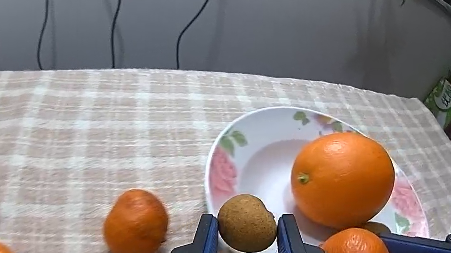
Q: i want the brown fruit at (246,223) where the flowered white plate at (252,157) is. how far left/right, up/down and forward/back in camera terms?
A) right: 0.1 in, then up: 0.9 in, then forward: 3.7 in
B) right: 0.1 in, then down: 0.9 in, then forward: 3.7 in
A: A
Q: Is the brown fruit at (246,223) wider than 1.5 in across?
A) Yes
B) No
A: B
